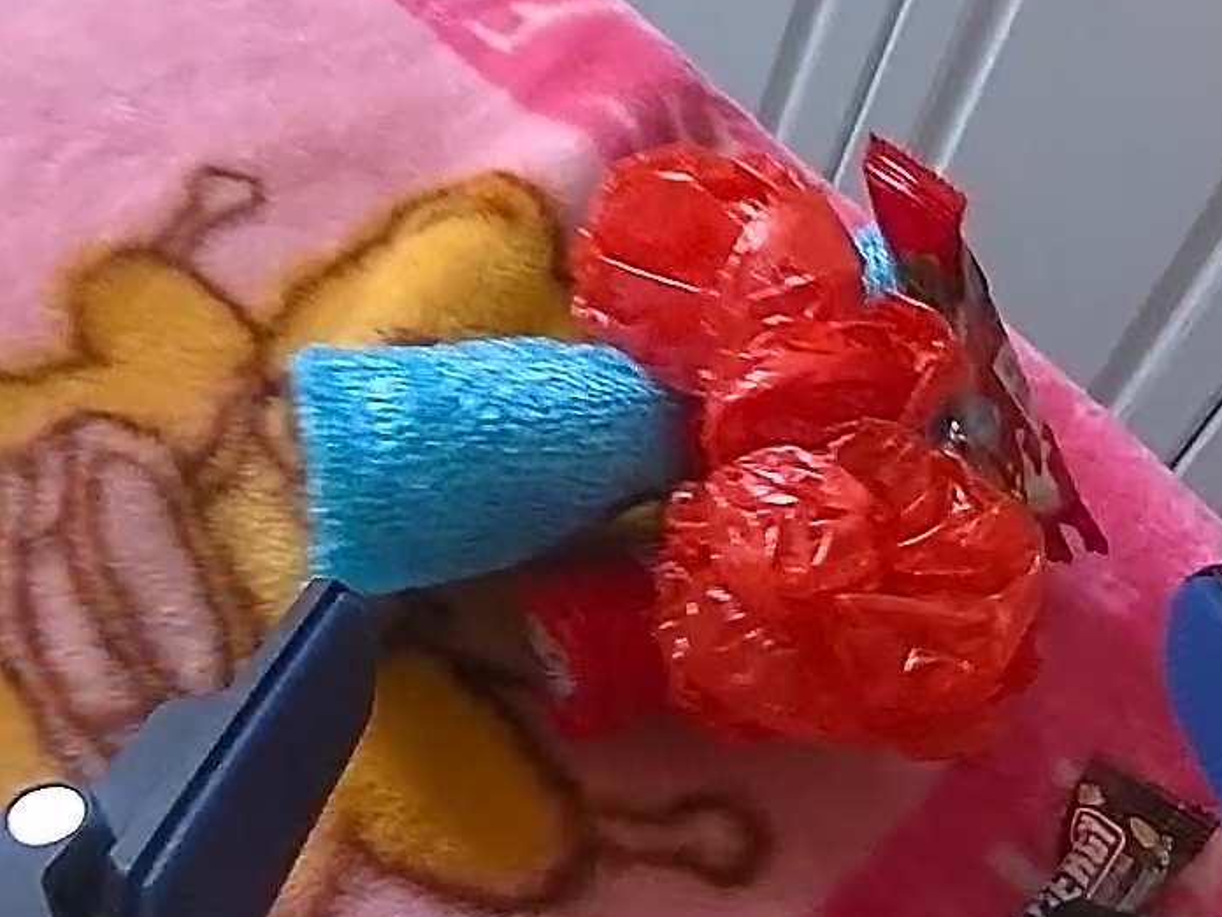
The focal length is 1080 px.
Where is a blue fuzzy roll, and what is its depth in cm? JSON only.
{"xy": [478, 454], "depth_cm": 17.1}
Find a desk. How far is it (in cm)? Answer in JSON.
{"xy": [57, 180], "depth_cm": 25.4}
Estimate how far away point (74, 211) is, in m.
0.249
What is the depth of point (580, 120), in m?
0.316
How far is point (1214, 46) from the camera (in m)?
0.702
